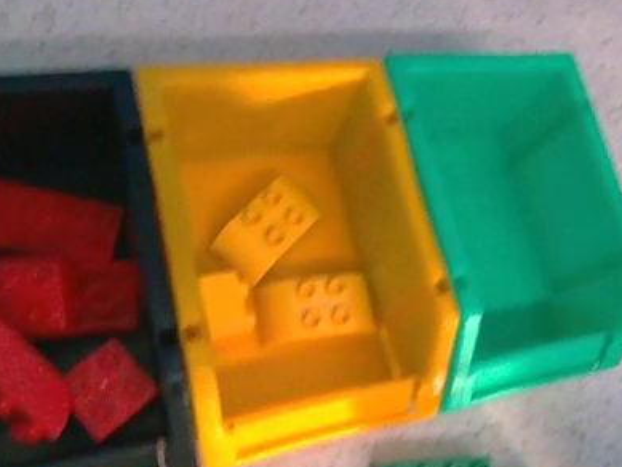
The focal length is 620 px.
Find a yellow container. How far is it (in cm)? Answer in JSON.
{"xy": [290, 151], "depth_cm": 36.7}
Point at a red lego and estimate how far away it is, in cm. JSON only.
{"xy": [111, 389], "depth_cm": 26.9}
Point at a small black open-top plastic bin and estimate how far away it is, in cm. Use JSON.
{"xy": [61, 133], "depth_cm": 29.3}
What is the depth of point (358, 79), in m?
0.312
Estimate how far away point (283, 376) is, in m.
0.328
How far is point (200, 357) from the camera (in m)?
0.247
